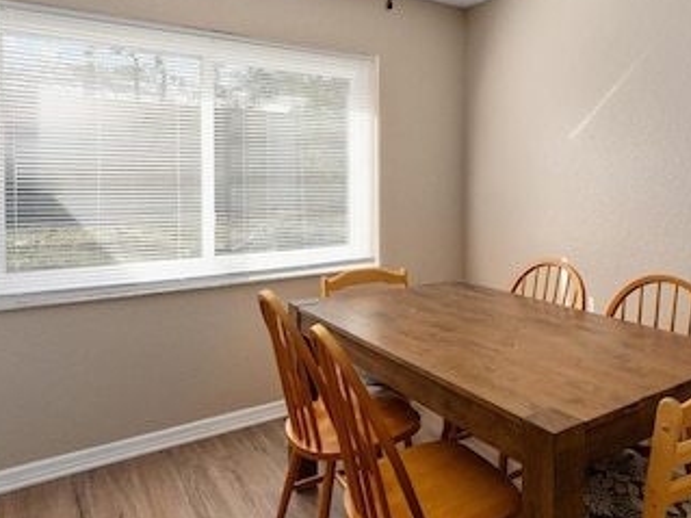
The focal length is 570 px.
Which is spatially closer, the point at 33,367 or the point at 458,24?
the point at 33,367

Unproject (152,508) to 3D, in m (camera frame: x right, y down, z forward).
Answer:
(-0.71, 0.95, 2.58)

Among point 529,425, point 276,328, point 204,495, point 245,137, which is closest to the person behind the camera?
point 529,425

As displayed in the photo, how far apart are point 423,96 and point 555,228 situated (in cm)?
124

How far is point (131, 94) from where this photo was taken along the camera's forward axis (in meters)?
2.92

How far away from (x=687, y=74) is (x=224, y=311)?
8.43 ft

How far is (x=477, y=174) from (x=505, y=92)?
1.94 feet

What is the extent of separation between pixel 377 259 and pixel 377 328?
165 cm

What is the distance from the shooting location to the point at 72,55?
2791mm

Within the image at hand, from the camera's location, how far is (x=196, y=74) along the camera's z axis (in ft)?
9.98

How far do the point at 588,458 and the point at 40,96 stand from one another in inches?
105

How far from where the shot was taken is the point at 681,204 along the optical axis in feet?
7.82

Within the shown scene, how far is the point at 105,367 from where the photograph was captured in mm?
2970

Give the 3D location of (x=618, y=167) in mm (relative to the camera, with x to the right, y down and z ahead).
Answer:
(1398, -460, 2683)

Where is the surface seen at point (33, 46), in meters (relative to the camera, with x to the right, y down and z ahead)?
(-1.33, -0.95, 2.72)

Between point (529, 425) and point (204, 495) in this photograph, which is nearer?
point (529, 425)

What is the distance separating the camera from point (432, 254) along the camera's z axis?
12.5 feet

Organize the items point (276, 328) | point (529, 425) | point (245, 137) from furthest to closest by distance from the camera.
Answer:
point (245, 137) → point (276, 328) → point (529, 425)

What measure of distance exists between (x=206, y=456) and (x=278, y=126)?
5.62ft

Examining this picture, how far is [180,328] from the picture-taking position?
3110mm

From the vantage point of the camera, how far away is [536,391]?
1355 mm

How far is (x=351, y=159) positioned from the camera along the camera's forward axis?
3572 mm
